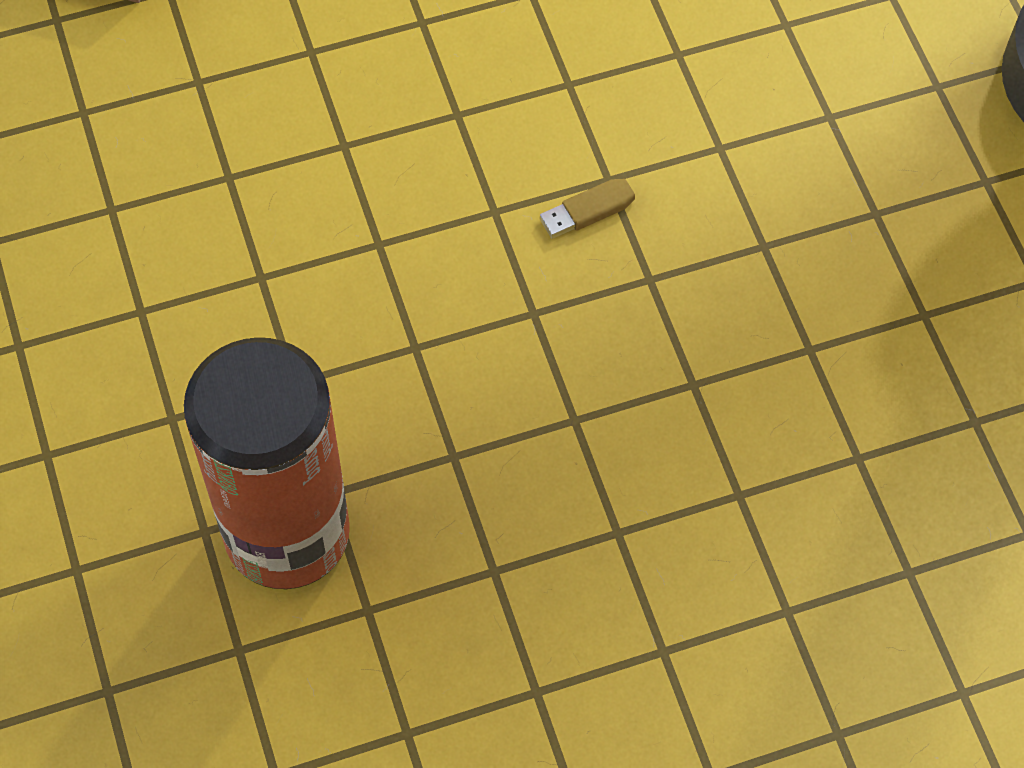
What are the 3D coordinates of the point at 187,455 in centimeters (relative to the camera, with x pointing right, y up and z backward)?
(-13.9, -3.1, -87.0)

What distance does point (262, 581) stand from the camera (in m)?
0.835

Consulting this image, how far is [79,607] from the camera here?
33.05 inches

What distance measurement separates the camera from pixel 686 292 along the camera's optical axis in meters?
0.908

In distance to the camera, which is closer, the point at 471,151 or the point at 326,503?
the point at 326,503

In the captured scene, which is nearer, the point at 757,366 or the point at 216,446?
the point at 216,446

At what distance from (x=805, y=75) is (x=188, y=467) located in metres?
0.345

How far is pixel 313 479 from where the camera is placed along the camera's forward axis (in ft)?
2.481

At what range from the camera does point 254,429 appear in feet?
2.391

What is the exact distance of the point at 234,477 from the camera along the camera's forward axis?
736 millimetres

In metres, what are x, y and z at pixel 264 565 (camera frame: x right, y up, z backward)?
(-0.100, -0.073, -0.816)

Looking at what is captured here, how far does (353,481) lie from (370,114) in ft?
0.611

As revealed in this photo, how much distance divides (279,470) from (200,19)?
0.321 meters

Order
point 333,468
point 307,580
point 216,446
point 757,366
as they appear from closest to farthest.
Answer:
point 216,446 → point 333,468 → point 307,580 → point 757,366

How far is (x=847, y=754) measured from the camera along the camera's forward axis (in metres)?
0.817

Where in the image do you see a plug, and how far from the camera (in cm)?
(588,207), 91.7 cm

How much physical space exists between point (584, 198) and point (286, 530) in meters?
0.230

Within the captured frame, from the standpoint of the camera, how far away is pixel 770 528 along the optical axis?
2.818ft
